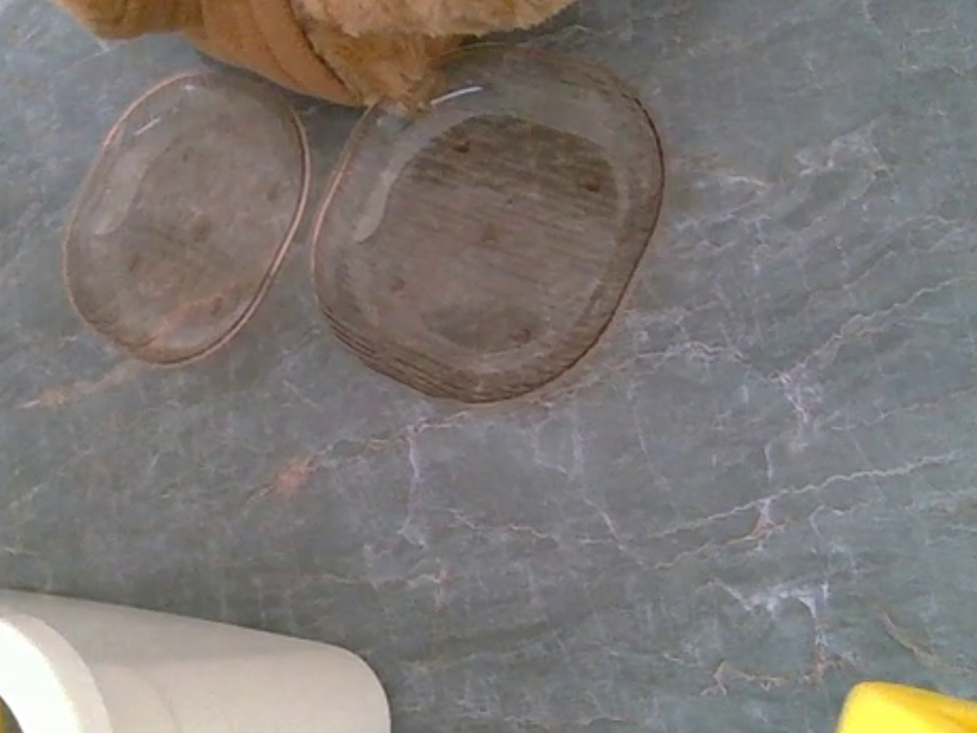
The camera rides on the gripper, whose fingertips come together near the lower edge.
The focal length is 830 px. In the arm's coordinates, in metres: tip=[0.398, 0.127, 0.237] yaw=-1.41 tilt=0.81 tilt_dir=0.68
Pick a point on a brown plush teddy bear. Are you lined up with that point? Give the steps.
Brown plush teddy bear: at (332, 1)
Spot straight below the gripper: (713, 640)
Gap right in the image ≈ -0.101 m
Gap up in the image ≈ 0.222 m
Image right, in the arm's axes = (cos(yaw), sin(yaw)) = (cos(-1.41), sin(-1.41)) = (0.160, -0.987)
Image up, in the arm's axes = (-sin(yaw), cos(yaw)) = (0.987, 0.160)
Move = gap right · image right + gap up · image up = -0.101 · (0.160, -0.987) + 0.222 · (0.987, 0.160) = (0.203, 0.135) m
Goal = tip + move = (0.398, 0.127) + (0.203, 0.135) = (0.601, 0.262) m
Distance to move = √(0.203² + 0.135²) = 0.244 m
Lined up (within 0.02 m)? 0.244 ≥ 0.02, so no
